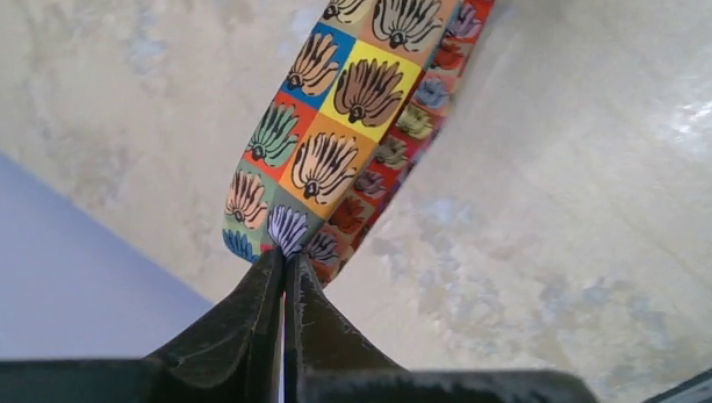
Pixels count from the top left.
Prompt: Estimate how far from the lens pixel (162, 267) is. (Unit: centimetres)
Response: 46 cm

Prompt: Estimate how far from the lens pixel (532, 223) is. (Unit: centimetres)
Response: 26 cm

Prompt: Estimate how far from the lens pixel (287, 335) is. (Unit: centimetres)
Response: 9 cm

